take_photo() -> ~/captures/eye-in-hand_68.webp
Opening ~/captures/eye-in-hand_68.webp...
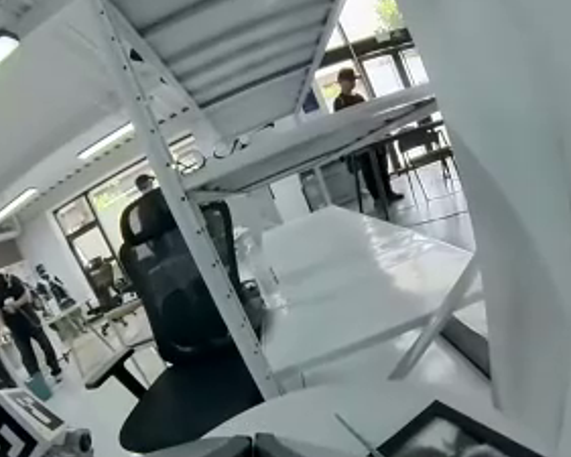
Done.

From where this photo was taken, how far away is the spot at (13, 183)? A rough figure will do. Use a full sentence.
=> In camera coordinates, the spot at (13, 183) has a depth of 3.7 m.
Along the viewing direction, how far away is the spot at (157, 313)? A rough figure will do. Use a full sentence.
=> From the viewpoint of this photo, the spot at (157, 313) is 1.2 m away.
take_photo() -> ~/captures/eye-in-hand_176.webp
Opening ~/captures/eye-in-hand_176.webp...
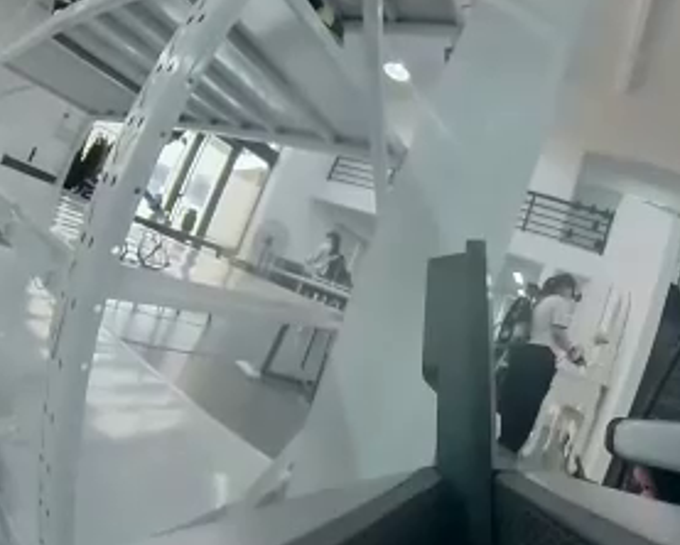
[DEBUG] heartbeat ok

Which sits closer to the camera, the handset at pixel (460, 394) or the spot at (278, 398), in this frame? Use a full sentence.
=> Checking the handset at pixel (460, 394) against the spot at (278, 398), the one with less depth is the handset at pixel (460, 394).
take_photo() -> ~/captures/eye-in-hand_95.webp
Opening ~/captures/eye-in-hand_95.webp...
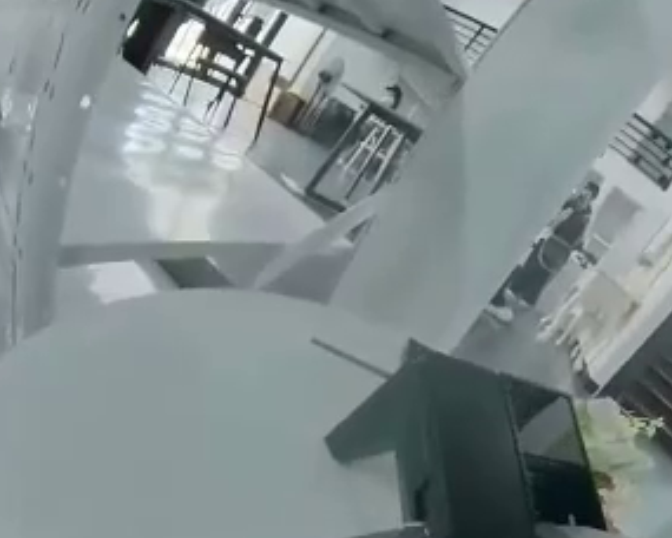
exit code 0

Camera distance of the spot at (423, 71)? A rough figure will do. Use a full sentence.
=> Along the camera's viewing axis, the spot at (423, 71) is 0.7 m out.
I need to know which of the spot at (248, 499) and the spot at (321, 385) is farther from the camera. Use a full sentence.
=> In terms of distance to the camera, between the spot at (248, 499) and the spot at (321, 385) the larger belongs to the spot at (321, 385).
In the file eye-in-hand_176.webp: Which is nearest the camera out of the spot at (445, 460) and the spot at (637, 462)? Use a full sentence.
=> Of the spot at (445, 460) and the spot at (637, 462), the lower depth value goes to the spot at (445, 460).
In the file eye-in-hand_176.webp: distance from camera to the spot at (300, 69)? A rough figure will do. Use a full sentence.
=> The spot at (300, 69) appears at a camera distance of 0.7 m.
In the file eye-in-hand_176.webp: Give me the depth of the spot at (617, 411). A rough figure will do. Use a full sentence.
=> The distance from the camera to the spot at (617, 411) is 1.8 m.
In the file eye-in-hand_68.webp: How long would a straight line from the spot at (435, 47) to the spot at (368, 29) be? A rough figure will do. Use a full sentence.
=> A string stretched from the spot at (435, 47) to the spot at (368, 29) would measure 5.4 m.
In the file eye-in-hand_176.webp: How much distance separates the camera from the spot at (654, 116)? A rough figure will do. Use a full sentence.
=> In camera coordinates, the spot at (654, 116) has a depth of 4.3 m.
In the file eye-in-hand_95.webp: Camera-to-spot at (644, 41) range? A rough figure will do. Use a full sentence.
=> The distance between the lens and the spot at (644, 41) is 0.4 m.
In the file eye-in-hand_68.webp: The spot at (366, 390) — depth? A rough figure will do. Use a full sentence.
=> Looking through the camera, the spot at (366, 390) is about 0.4 m away.
